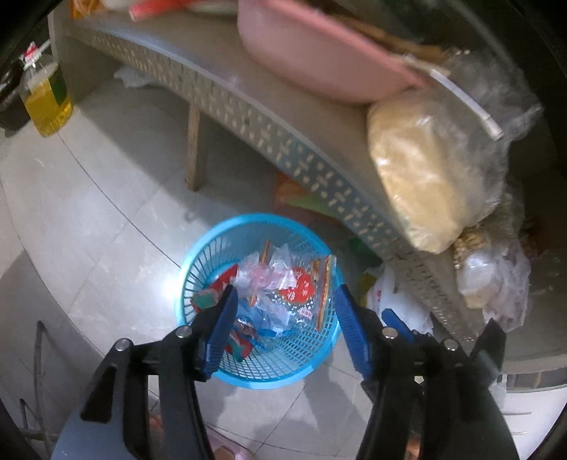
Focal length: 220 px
what is distance between the pink basin at (x=319, y=60) and the point at (x=122, y=310)
In meters, please. Roughly is fine.
0.53
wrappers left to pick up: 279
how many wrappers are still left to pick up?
There are 279 wrappers left to pick up.
Find the depth of the spot at (x=193, y=149). In meters, please. Roughly is fine.
0.31
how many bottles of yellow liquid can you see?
just one
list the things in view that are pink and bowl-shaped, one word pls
basin
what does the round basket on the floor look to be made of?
blue plastic
